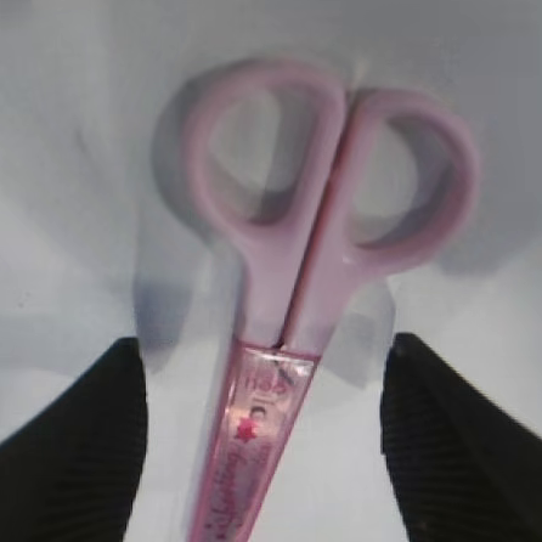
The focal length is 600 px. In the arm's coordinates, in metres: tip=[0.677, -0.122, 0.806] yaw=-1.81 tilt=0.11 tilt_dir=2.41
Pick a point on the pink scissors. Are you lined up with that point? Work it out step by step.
Pink scissors: pixel (308, 263)
Where the gripper would land: (261, 353)
Error right in the image: about 0.008 m
Error up in the image: about 0.023 m
Image right, in the arm's axes = (cos(yaw), sin(yaw)) = (cos(-1.81), sin(-1.81)) = (-0.237, -0.972)
Image up, in the arm's axes = (-sin(yaw), cos(yaw)) = (0.972, -0.237)
Move = error right * image right + error up * image up = 0.008 * (-0.237, -0.972) + 0.023 * (0.972, -0.237) = (0.020, -0.013) m
New position = tip + move = (0.677, -0.122) + (0.020, -0.013) = (0.697, -0.135) m
Length of the move = sqrt(0.020^2 + (-0.013)^2) = 0.024 m
Lined up (within 0.02 m)? 0.024 >= 0.02, so no
